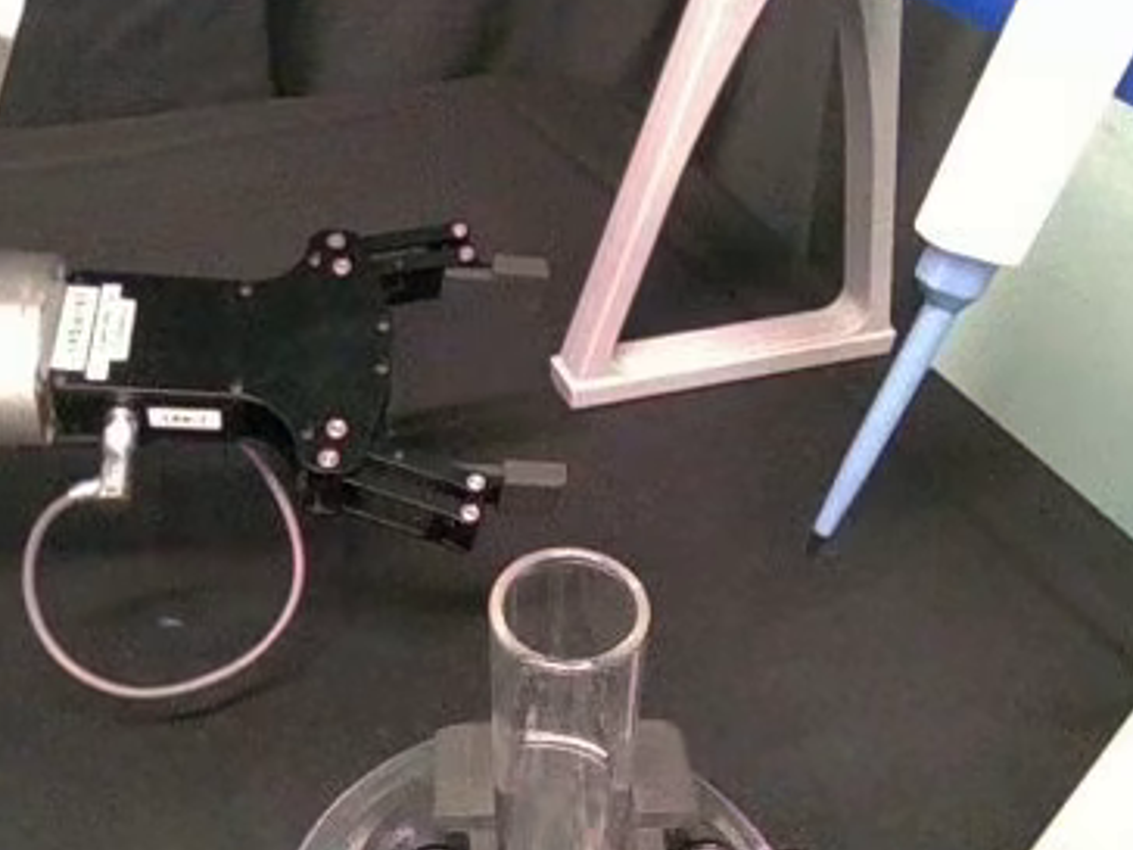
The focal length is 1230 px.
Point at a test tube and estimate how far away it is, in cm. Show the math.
Pixel: (568, 611)
Edge pixels: (496, 779), (630, 779)
Span in the image = 630 - 496 = 134 px
Real span ≈ 1.6 cm
Distance = focal length * real span / span in the image = 1230 * 1.6 / 134 = 14.7 cm
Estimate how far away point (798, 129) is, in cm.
85.8
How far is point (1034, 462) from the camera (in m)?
0.513
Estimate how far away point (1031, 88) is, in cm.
29.3
